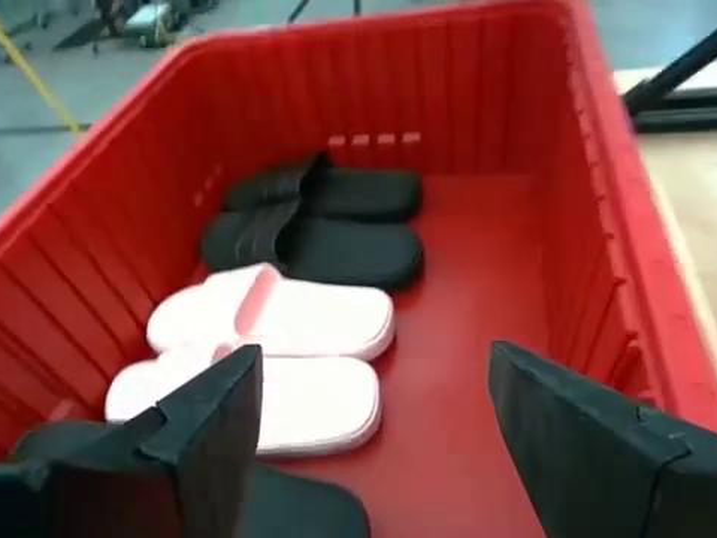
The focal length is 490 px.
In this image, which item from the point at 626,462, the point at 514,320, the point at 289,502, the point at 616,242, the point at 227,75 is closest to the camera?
the point at 626,462

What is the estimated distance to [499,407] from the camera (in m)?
0.102

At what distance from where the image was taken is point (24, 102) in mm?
3313

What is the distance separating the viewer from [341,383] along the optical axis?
0.403 meters

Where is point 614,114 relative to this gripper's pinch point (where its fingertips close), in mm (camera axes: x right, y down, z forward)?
(160, -119, 208)

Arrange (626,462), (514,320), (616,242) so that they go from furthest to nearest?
(514,320)
(616,242)
(626,462)

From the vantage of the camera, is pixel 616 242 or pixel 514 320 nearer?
pixel 616 242

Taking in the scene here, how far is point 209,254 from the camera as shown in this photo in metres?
0.555

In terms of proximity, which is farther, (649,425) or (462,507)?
(462,507)

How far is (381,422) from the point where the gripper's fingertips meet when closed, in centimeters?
31.4

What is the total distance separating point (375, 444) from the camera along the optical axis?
39.1 cm

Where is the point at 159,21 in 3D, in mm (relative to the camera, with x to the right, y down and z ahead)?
(-1507, -1866, 3560)

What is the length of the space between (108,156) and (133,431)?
1.443ft

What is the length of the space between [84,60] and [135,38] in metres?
0.433

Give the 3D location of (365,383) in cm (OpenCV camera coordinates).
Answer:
(0.5, 9.5, 40.0)

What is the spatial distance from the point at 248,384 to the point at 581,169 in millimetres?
305

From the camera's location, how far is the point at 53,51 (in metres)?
3.982

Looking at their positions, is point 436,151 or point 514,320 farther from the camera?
point 436,151

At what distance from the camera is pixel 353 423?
37.6 centimetres

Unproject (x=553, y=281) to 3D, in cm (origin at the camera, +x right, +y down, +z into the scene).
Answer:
(16.6, 1.1, 42.3)

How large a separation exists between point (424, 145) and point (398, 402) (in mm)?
335

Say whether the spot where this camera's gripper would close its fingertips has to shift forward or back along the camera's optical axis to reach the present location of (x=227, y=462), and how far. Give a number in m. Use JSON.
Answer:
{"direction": "back", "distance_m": 0.032}

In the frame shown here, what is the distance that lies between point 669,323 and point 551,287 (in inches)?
9.01

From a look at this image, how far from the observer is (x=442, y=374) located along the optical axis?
42.9cm

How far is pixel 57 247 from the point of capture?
0.383 metres

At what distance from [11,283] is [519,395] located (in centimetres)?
38.6

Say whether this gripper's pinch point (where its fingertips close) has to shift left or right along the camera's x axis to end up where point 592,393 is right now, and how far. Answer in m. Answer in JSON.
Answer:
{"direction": "right", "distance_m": 0.033}
